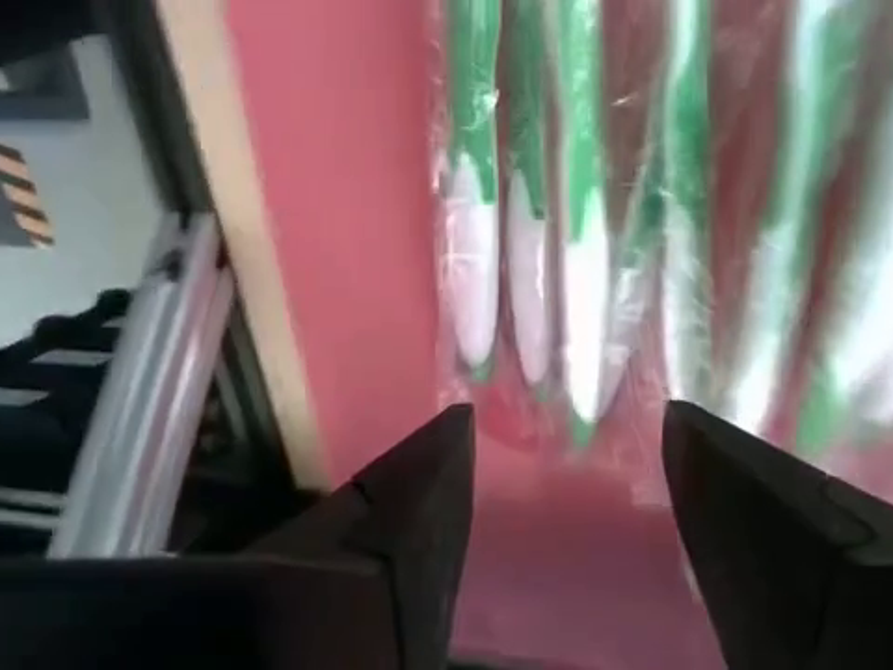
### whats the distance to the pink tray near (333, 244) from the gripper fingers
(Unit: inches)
approx. 4.0 in

